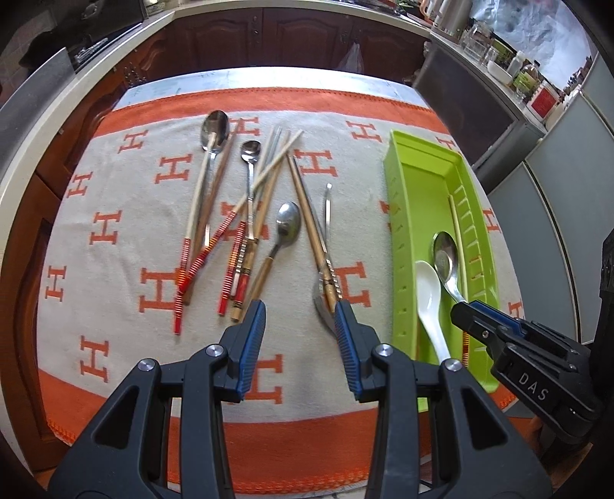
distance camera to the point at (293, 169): 261mm
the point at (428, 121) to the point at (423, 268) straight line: 320mm
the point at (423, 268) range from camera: 218mm
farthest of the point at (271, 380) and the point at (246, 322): the point at (271, 380)
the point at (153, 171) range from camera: 246mm
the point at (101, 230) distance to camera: 205mm
